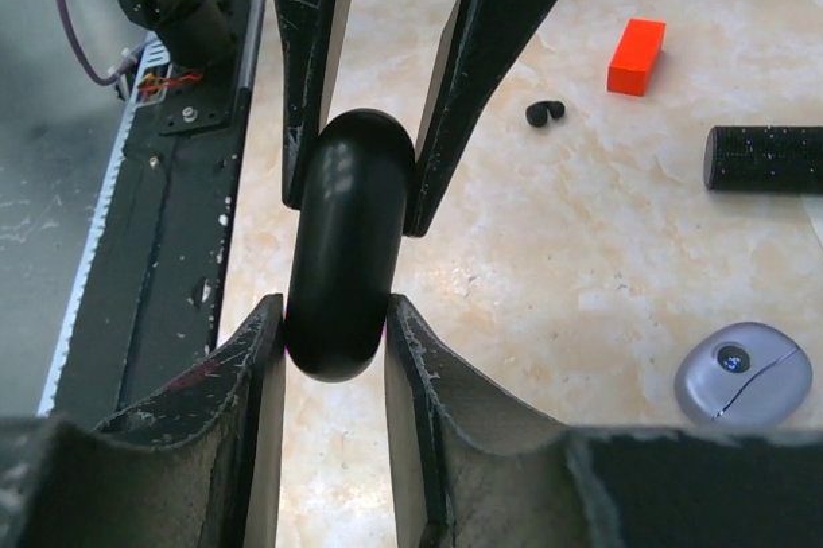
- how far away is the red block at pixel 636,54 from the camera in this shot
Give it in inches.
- 15.8 inches.
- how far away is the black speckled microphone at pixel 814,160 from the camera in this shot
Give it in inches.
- 12.6 inches.
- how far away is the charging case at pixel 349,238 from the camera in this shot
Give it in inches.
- 4.9 inches.
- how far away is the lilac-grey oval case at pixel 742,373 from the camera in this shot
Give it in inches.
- 11.0 inches.
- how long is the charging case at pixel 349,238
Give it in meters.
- 0.063 meters.
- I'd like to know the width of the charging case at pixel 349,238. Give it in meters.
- 0.022 meters.
